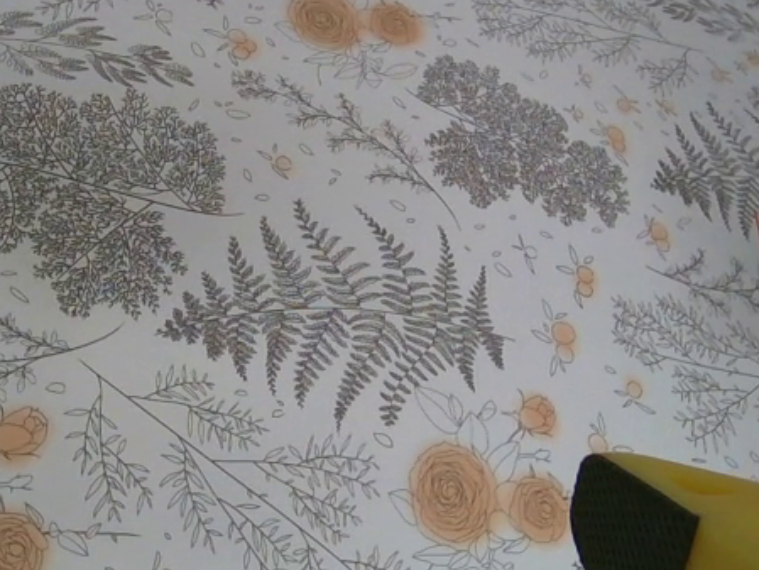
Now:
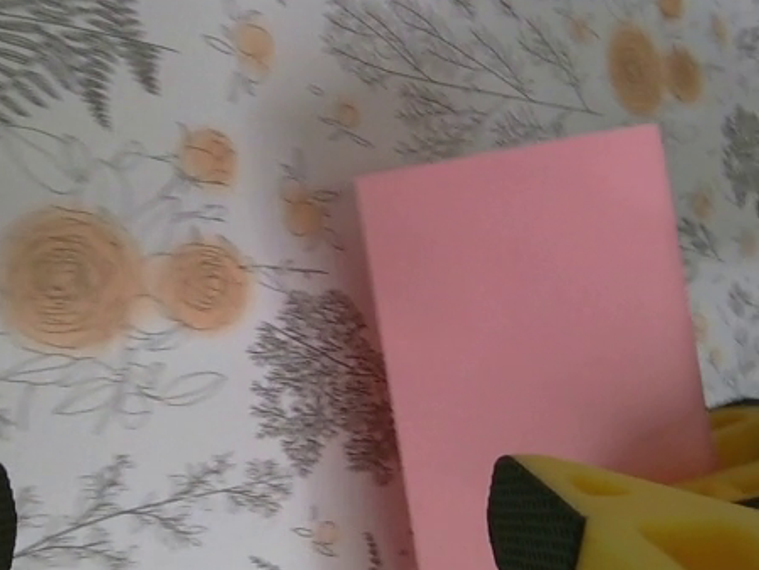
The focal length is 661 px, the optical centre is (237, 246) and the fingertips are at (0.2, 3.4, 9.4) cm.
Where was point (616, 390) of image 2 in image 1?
out of view
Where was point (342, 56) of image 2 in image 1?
[627, 345]
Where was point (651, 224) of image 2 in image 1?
out of view
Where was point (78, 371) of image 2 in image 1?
[459, 559]
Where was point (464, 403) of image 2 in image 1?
out of view
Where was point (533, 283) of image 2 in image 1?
out of view
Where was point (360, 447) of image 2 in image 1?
out of view
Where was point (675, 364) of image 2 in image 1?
out of view
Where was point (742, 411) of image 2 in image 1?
out of view
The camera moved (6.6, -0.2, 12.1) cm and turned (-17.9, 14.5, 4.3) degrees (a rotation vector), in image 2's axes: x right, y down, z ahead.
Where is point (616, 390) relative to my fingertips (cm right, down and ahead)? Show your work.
Same point in image 1: out of view, so can't triangulate
Depth ≈ 17.3 cm
Right of the camera = (x - centre x) × depth / focal length = (616 - 237) × 17.3 / 661 = 9.9 cm
Down from the camera = (y - centre y) × depth / focal length = (390 - 246) × 17.3 / 661 = 3.8 cm
Offset = (right, down, depth) - fingertips = (9.9, 3.8, 17.3) - (0.2, 3.4, 9.4) = (9.7, 0.4, 7.9) cm
Is that point where the fingertips would close? no
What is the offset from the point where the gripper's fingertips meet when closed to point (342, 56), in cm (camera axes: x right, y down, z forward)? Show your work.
Same point in image 1: (627, 345)
Lens distortion: small
Corrected for the turn = (627, 345) rotated by (17.9, -14.5, -4.3) degrees = (427, 115)
Shift in x = 427 - 342 = 85 px
Pixels from centre = 427 - 237 = 190 px
Depth = (focal length × move right - pixels from centre × move ahead) / shift = (661 × 6.6 - 190 × 12.1) / 85 = (4362.6 - 2299) / 85 = 2063.6 / 85 = 24.3 cm
Right of the camera = (x - centre x) × depth / focal length = (342 - 237) × 24.3 / 661 = 3.9 cm
Down from the camera = (y - centre y) × depth / focal length = (56 - 246) × 24.3 / 661 = -7.0 cm
Offset = (right, down, depth) - fingertips = (3.9, -7.0, 24.3) - (0.2, 3.4, 9.4) = (3.7, -10.4, 14.9) cm
Is that point where the fingertips would close? no
